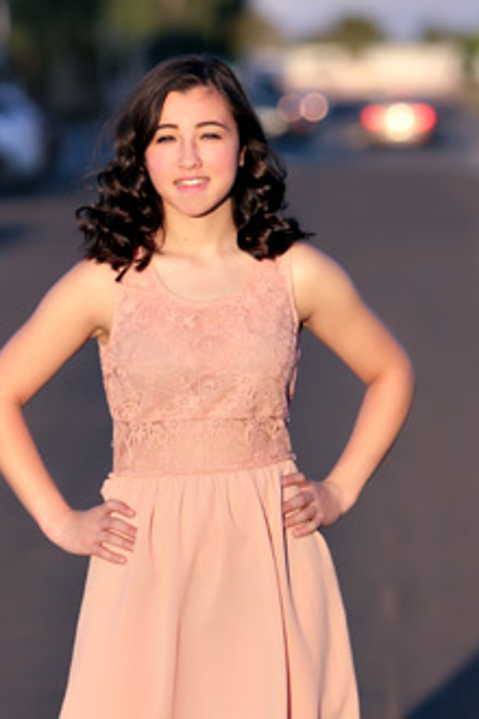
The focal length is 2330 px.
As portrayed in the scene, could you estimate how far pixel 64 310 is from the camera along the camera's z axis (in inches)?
153

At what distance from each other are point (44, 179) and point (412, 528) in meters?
30.6

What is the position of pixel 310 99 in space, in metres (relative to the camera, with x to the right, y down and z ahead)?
(2.32, -8.53, 76.84)

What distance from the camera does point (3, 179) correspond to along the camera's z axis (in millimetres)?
37476

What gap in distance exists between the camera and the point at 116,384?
12.8 ft

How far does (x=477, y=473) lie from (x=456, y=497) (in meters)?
0.63

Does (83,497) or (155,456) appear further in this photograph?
(83,497)

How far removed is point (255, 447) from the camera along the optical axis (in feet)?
12.7

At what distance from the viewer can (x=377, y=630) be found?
25.3ft

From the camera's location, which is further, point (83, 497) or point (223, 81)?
point (83, 497)

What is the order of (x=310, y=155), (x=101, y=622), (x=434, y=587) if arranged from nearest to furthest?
1. (x=101, y=622)
2. (x=434, y=587)
3. (x=310, y=155)

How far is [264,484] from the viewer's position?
3.86 m

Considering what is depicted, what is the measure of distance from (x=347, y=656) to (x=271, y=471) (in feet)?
1.12

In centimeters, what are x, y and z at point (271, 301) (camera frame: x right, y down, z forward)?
(5, -10, 389)

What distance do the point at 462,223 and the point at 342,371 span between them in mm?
14974

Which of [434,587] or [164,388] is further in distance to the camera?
[434,587]

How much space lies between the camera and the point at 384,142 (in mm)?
59088

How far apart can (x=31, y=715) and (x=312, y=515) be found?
2925mm

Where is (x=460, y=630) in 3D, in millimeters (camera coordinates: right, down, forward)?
(738, 905, 7750)

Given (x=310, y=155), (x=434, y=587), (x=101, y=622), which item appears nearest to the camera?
(x=101, y=622)

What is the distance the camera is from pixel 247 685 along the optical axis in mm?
3792

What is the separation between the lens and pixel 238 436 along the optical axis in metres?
3.86

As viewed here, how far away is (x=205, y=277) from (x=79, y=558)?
5166 millimetres
